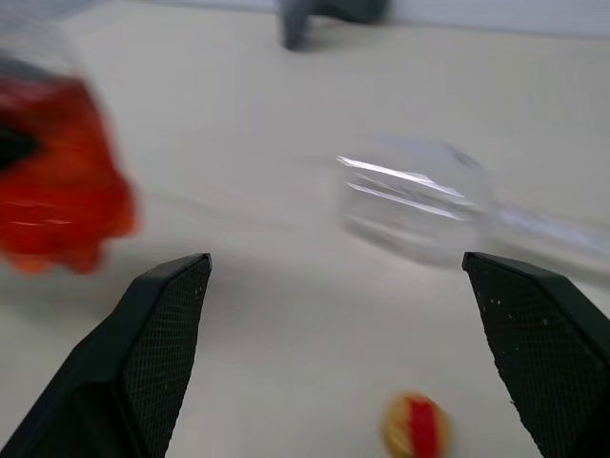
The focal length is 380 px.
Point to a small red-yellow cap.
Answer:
(416, 427)

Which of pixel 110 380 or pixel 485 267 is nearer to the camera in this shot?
pixel 110 380

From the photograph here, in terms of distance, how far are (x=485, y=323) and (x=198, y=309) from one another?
0.232 feet

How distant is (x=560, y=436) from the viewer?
0.215 feet

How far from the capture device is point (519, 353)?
79 millimetres

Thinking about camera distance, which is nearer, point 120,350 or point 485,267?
point 120,350

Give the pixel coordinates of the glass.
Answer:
(418, 204)

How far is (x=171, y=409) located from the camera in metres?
0.073

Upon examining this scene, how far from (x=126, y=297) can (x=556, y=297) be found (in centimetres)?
8.0

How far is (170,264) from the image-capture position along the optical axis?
8.9 cm

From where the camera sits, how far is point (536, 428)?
72mm

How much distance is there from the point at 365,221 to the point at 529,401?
22.4cm

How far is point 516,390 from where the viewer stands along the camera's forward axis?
0.079 m

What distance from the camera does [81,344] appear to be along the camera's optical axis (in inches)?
2.41

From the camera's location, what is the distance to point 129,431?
0.060 meters

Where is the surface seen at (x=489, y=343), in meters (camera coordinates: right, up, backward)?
(0.046, -0.028, -0.091)

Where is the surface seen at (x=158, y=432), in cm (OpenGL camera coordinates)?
(-2.6, -3.7, -6.7)
